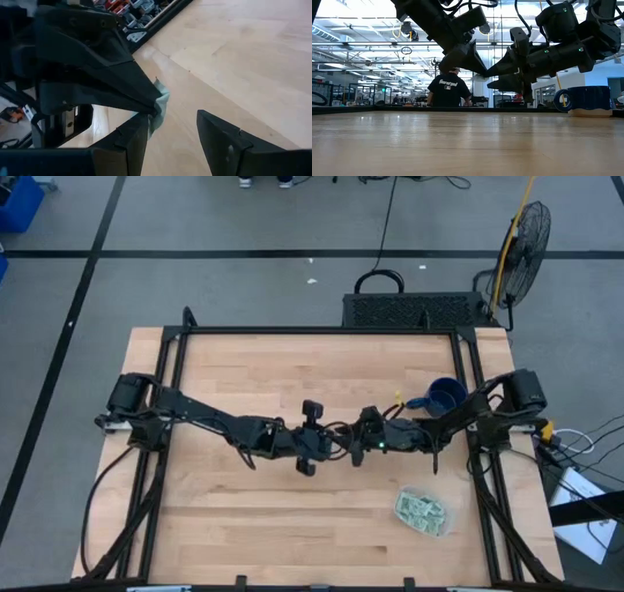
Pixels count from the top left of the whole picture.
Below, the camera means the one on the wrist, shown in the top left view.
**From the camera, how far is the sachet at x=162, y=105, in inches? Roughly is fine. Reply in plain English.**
The z-distance from the camera to the sachet at x=162, y=105 is 4 inches.

